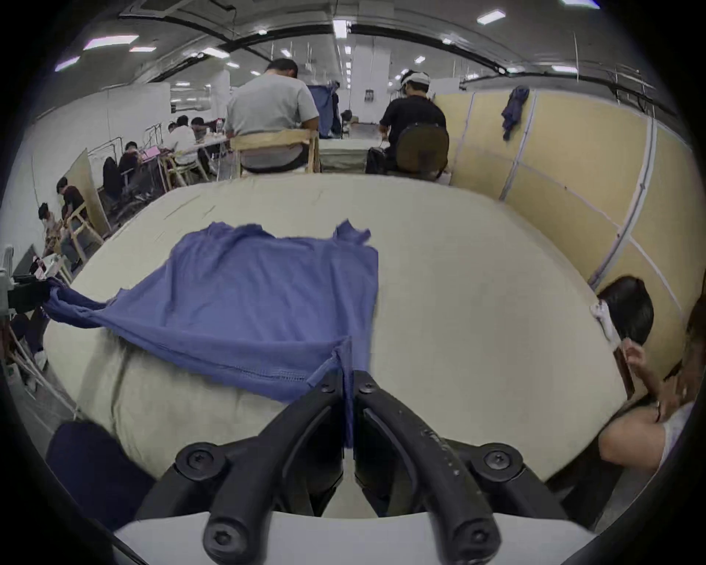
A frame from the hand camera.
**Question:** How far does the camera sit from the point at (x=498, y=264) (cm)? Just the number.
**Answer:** 44.8

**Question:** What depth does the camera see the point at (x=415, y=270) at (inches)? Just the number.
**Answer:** 15.9

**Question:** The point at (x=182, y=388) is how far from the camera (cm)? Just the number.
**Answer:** 19.7

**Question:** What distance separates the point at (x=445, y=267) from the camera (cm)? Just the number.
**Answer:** 41.9

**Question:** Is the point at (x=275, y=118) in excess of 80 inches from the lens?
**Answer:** No

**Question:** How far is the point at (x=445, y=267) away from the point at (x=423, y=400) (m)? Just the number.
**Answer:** 0.287

